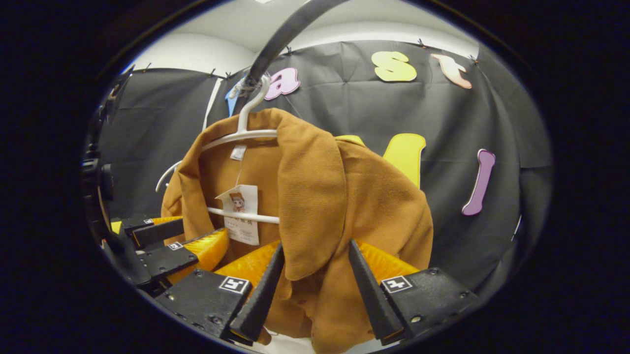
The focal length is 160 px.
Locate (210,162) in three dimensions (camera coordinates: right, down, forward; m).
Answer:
(-0.131, -0.025, 0.161)

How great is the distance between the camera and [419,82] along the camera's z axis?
0.431 metres

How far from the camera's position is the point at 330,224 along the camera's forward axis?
11.1 cm

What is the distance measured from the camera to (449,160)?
40.6 centimetres

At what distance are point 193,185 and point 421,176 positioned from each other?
59.3cm

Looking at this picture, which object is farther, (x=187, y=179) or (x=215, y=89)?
(x=215, y=89)

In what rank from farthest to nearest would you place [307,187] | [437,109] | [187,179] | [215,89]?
[215,89] > [437,109] > [187,179] > [307,187]

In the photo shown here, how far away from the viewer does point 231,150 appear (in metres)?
0.160

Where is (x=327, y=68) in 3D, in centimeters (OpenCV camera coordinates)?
(4.9, -62.0, 57.8)

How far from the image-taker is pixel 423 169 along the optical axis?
0.450m

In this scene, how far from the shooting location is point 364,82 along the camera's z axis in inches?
20.58

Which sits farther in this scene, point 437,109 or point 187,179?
point 437,109

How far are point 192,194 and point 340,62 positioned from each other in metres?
0.836

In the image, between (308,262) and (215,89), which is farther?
(215,89)

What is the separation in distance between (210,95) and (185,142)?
45.8 cm

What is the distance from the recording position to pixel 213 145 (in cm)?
15.1

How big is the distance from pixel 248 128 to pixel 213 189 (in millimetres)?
94

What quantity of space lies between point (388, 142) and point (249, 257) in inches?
21.37

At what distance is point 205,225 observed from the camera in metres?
0.147

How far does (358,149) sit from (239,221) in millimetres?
155

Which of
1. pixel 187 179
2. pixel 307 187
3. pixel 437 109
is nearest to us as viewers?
pixel 307 187

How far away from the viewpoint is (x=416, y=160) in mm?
454

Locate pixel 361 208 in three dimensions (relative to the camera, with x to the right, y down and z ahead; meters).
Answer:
(0.035, 0.025, 0.121)
